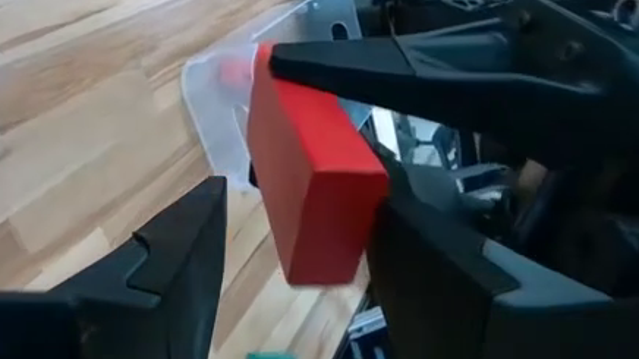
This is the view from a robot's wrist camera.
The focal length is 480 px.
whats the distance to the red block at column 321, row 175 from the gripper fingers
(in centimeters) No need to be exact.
The fingertips are 2 cm from the red block at column 321, row 175.
